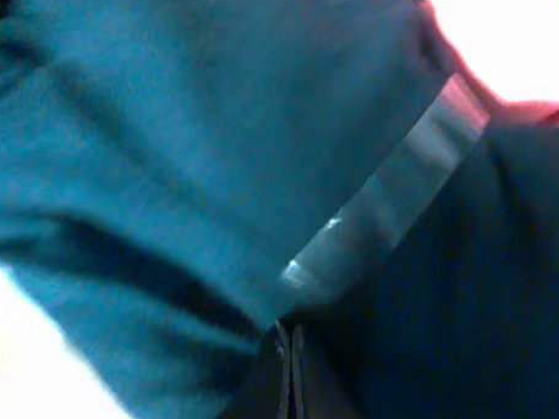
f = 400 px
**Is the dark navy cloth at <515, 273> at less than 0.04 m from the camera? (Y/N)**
N

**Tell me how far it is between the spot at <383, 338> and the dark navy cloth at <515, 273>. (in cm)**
3.7

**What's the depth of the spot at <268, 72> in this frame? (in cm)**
10.9

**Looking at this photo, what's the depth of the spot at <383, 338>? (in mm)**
99

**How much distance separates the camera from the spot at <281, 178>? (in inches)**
4.2

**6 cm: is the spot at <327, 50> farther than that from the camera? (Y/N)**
Y

